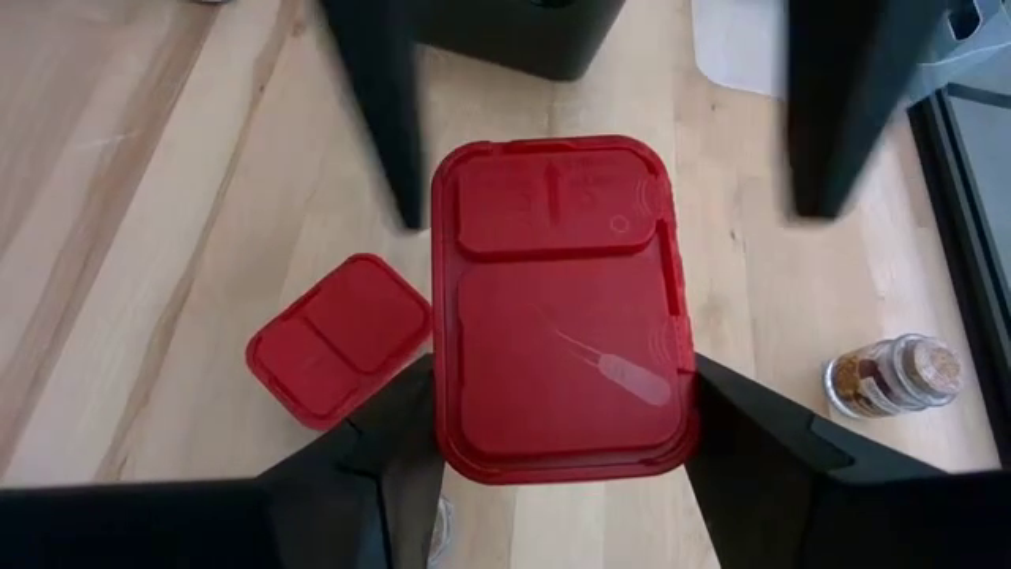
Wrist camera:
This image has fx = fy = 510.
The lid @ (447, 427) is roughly 45 millimetres across.
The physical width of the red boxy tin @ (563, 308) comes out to 45 millimetres.
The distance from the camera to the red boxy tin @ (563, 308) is 91 millimetres.
